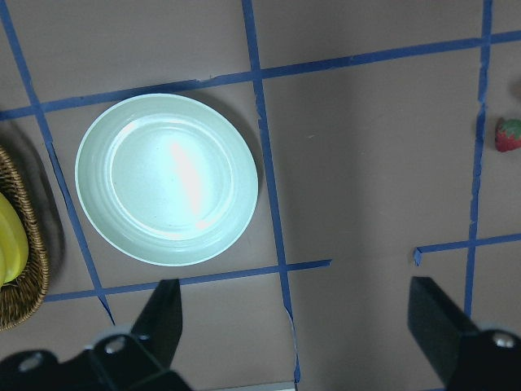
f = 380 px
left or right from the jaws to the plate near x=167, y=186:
Left
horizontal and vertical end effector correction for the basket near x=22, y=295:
Left 32 cm; down 15 cm
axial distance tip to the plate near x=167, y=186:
28 cm
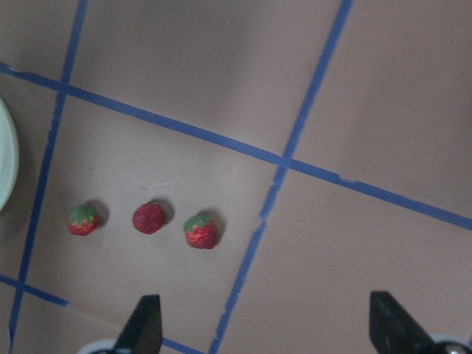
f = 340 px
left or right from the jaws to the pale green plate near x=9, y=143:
Left
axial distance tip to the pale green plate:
20 cm
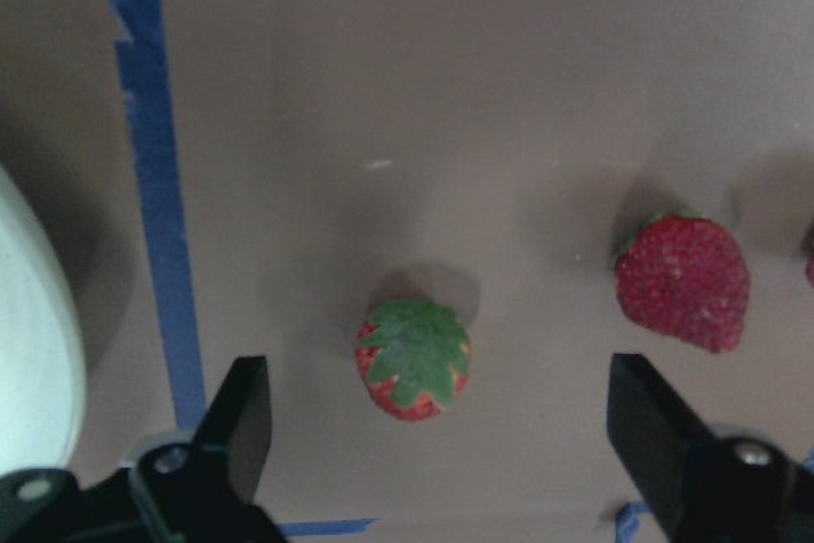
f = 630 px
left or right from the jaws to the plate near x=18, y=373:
Left
